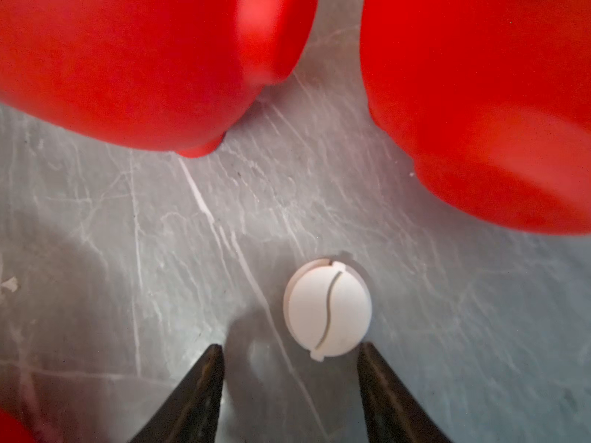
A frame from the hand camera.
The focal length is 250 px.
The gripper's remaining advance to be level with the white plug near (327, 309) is 1.1 cm.
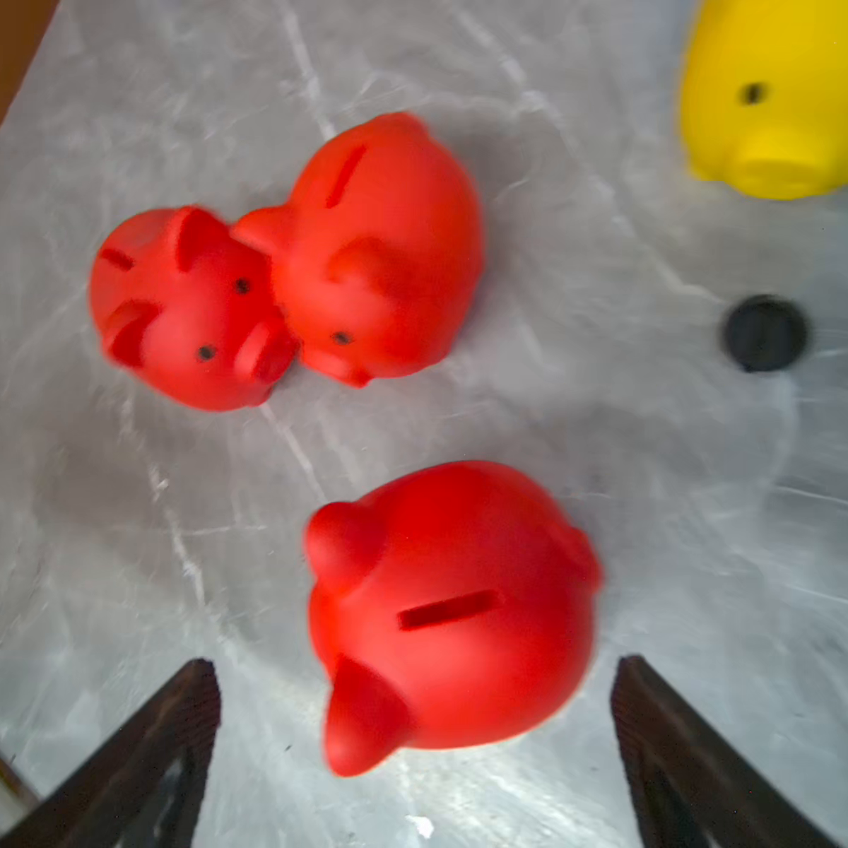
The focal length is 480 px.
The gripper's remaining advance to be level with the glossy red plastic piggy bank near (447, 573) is 5.6 cm.
